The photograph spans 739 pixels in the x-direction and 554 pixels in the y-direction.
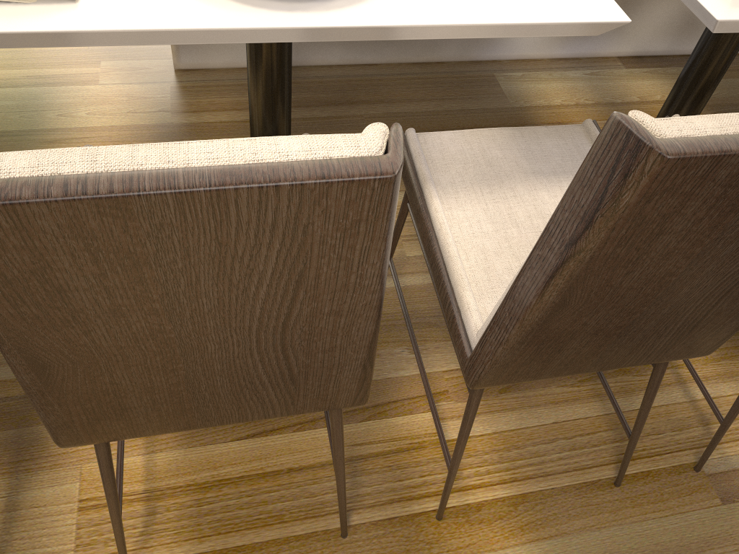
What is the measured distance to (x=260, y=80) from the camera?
4.63 ft

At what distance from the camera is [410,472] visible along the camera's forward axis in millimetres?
1264

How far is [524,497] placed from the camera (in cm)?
125

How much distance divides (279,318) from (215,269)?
0.38 feet

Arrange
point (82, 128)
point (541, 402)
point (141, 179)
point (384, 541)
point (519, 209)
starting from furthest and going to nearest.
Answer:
point (82, 128) → point (541, 402) → point (384, 541) → point (519, 209) → point (141, 179)

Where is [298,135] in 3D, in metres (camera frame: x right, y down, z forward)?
(-0.06, -0.09, 0.50)

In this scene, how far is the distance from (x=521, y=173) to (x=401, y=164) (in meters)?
0.70

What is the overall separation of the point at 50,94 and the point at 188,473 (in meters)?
1.27

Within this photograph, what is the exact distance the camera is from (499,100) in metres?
2.10

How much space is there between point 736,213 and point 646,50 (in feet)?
6.45

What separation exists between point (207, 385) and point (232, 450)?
572 millimetres

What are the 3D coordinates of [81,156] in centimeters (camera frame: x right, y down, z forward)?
(-21, -7, 46)

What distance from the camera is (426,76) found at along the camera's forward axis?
215cm

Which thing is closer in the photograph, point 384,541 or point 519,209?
point 519,209

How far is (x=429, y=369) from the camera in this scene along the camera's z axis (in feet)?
4.65

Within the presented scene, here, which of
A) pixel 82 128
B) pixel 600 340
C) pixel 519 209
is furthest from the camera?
pixel 82 128

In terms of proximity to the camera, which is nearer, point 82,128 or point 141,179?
point 141,179

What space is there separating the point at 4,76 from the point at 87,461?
1.29 meters

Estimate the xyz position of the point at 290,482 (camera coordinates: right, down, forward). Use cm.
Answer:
(-15, 45, 122)

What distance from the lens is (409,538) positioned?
3.88 feet

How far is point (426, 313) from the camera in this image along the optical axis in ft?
4.98

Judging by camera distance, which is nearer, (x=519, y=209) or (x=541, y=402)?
(x=519, y=209)

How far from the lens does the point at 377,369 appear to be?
1405 millimetres
